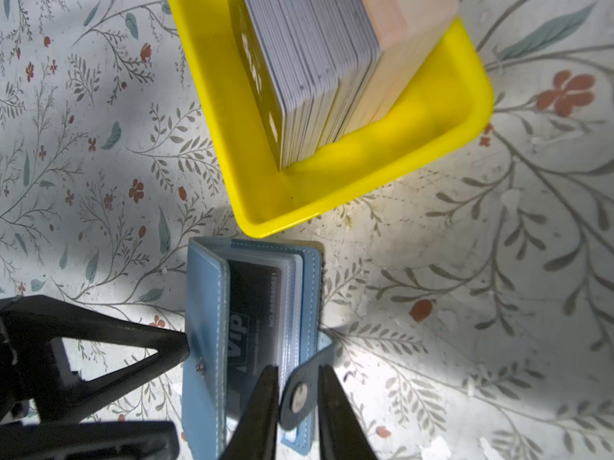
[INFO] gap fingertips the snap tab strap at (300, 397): 8 millimetres.
